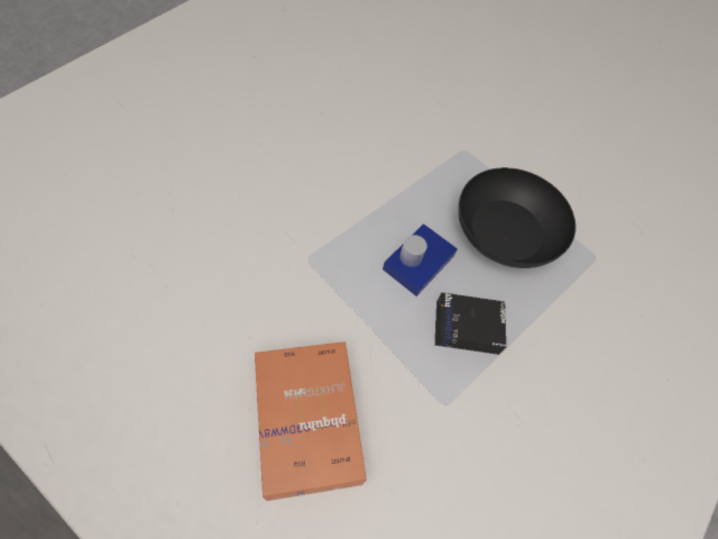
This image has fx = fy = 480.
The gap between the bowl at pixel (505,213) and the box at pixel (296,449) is 18.6 cm.
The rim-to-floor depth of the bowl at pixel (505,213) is 3.3 cm.
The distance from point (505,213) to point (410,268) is 15.3 cm.
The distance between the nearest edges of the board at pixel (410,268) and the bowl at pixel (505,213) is 1.5 cm.
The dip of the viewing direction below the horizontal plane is 60°.
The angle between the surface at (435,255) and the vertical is 90°.
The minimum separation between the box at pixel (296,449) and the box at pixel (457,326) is 9.7 cm.
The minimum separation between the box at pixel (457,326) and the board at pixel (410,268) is 2.0 cm.
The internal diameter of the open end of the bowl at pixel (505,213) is 13.3 cm.
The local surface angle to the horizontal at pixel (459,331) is 0°.
